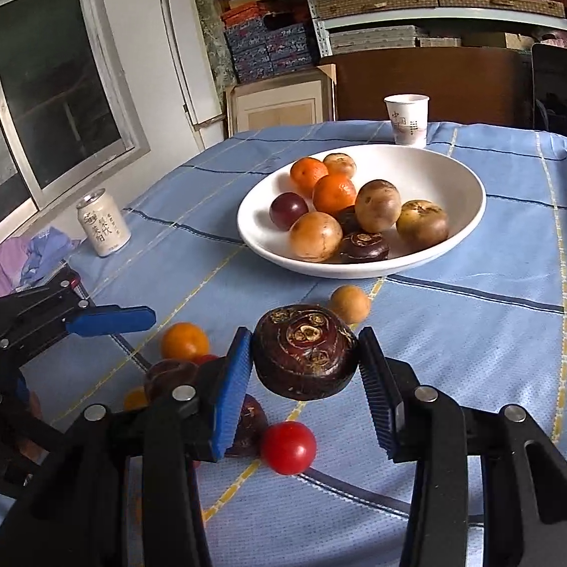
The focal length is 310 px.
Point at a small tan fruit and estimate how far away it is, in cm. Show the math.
Location: (350, 304)
Edges: (335, 289), (366, 318)
Size in the image = sqrt((366 - 335)^2 + (318 - 289)^2) = 42 px
Actual size: about 3.0 cm
Distance from the camera = focal length * actual size / size in the image = 310 * 3.0 / 42 = 22.1 cm
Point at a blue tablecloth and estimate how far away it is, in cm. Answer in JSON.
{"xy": [530, 317], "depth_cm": 18.1}
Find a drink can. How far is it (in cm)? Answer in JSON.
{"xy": [103, 223], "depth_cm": 37.0}
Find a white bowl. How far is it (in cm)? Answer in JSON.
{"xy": [450, 177], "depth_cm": 31.9}
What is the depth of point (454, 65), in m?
0.94
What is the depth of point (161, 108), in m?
1.30
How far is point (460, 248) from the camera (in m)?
0.26
